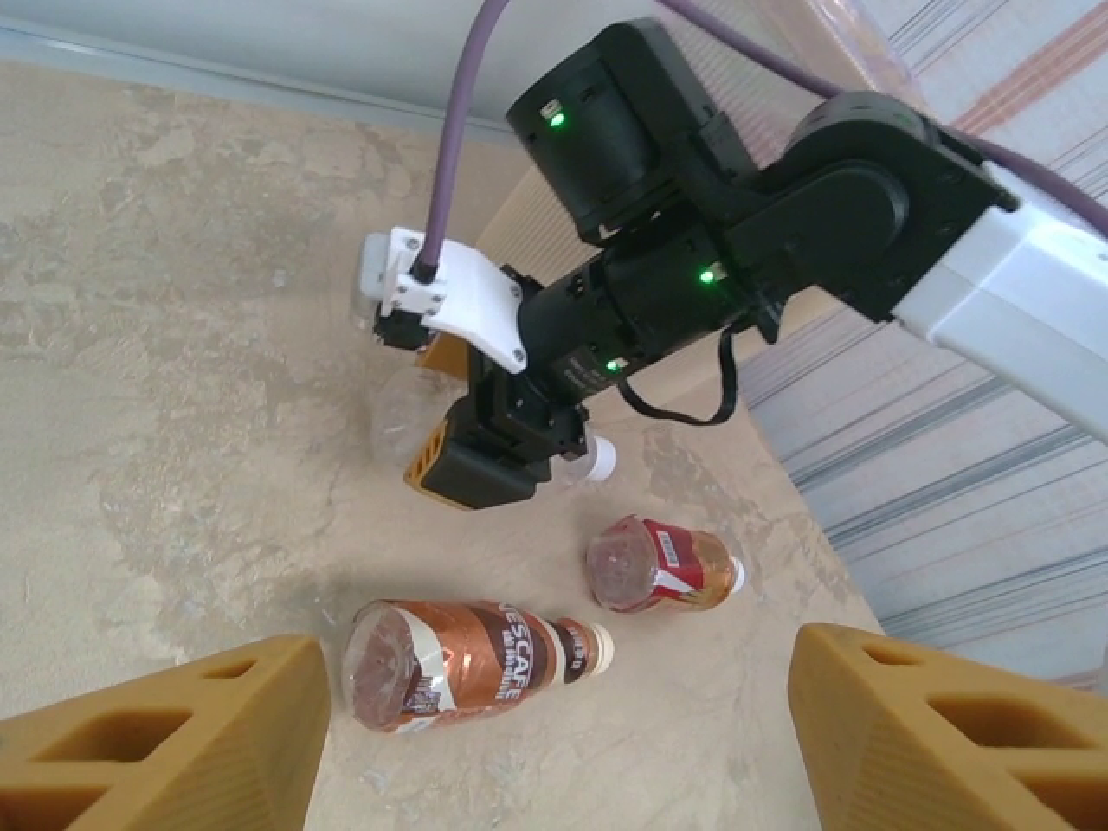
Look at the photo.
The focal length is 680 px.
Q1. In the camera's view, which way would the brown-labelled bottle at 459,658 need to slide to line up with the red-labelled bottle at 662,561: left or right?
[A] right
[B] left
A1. A

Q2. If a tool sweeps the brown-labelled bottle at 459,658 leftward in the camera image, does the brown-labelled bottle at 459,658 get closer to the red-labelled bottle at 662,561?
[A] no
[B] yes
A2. A

